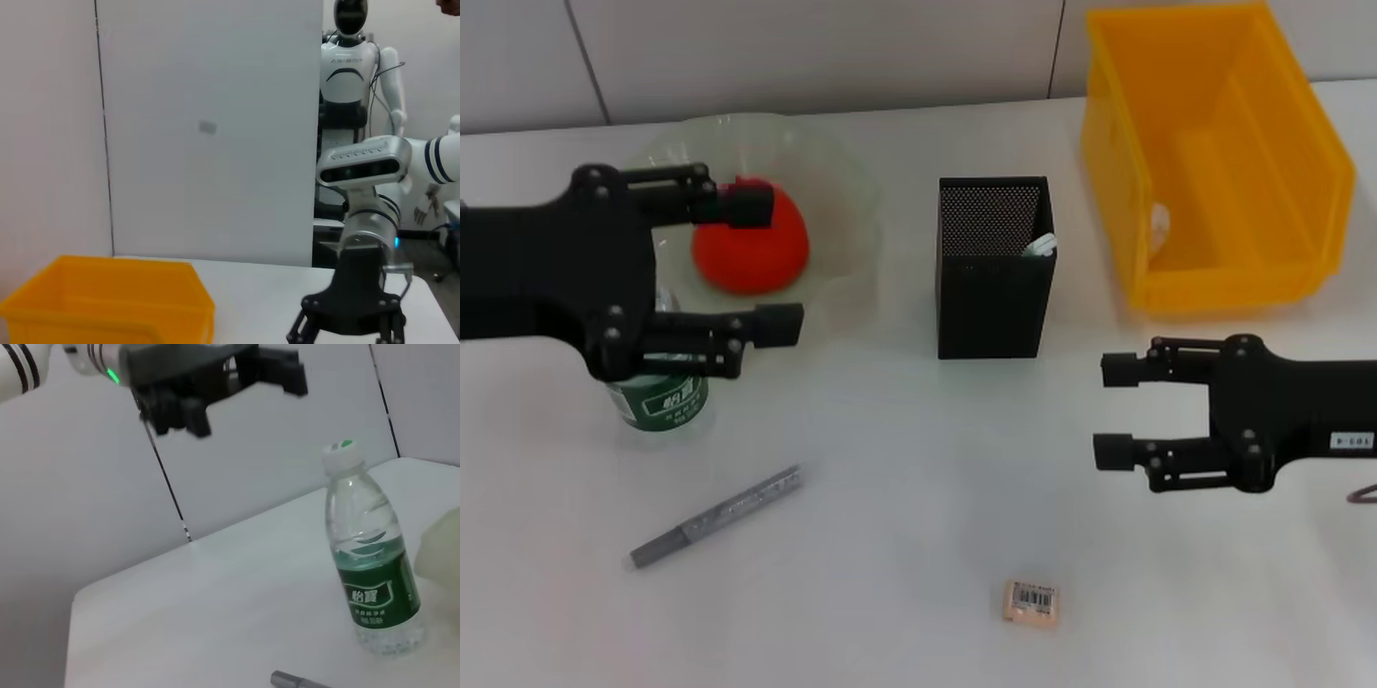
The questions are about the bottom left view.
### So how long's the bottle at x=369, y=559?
I make the bottle at x=369, y=559 about 7.1 inches.

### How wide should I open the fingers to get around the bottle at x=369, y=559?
Best guess: 2.3 inches.

